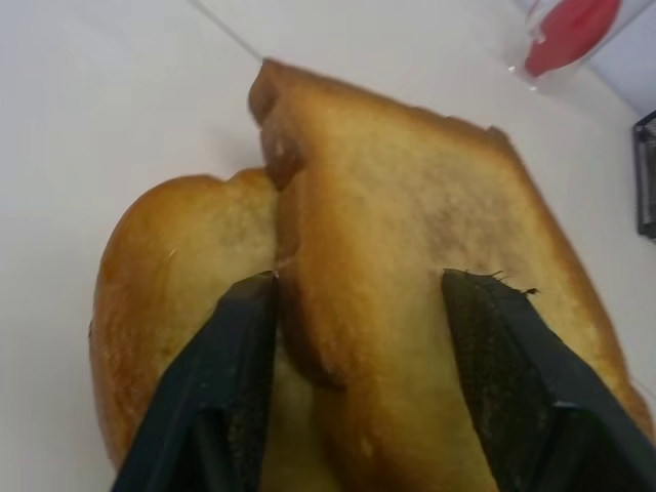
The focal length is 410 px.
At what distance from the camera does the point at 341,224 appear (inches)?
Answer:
4.1 inches
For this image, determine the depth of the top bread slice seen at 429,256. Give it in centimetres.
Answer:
11.2 centimetres
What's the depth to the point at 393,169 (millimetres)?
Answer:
125 millimetres
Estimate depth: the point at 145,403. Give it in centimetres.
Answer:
8.0 centimetres
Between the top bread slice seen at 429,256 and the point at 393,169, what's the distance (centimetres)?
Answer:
3.1 centimetres
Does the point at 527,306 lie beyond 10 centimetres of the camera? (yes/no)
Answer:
no
